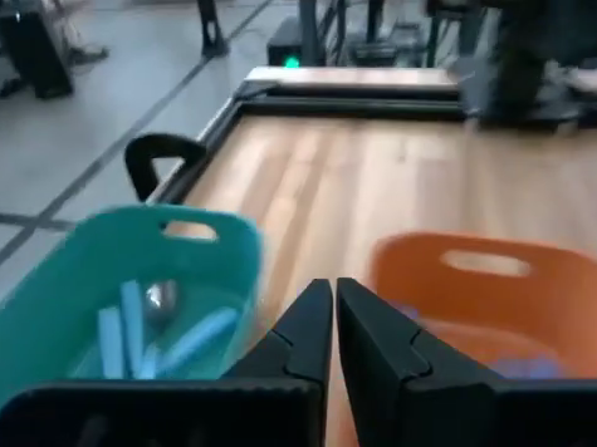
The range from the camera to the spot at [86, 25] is 414 centimeters.
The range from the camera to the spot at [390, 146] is 49 centimeters.
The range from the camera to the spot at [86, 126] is 252 centimeters.
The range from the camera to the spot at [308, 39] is 152 centimeters.
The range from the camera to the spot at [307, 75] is 65 centimeters.
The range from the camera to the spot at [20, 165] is 222 centimeters.
